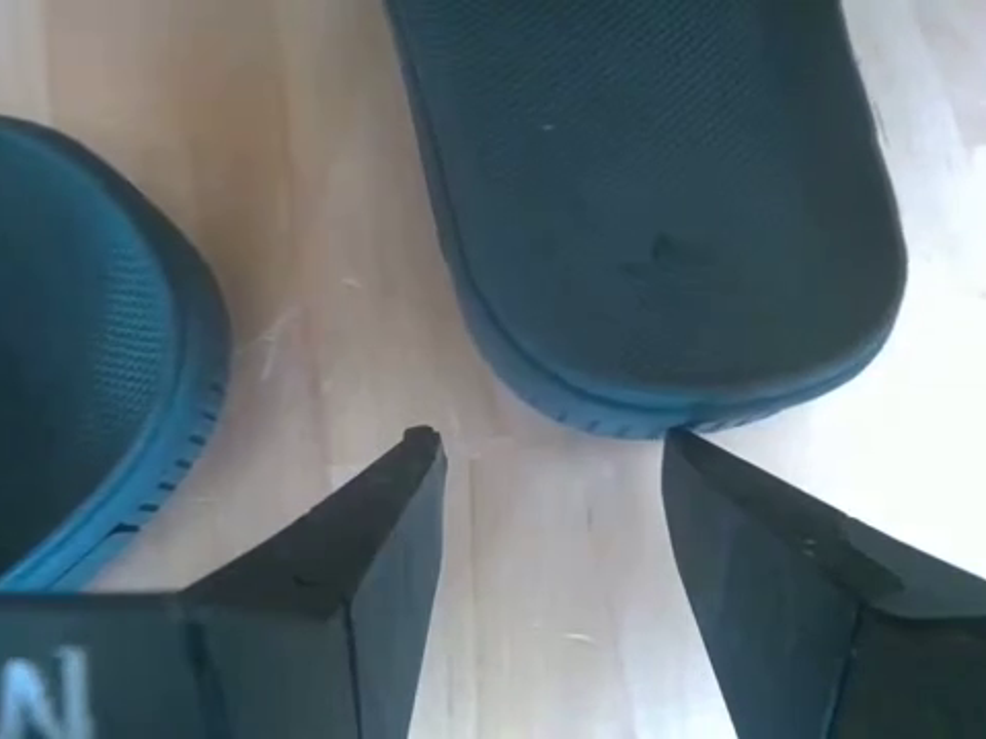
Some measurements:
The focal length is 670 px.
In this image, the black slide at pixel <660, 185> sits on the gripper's right.
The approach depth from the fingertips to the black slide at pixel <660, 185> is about 2.8 cm.
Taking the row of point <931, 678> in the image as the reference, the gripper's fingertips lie above it.
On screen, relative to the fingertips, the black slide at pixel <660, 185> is higher.
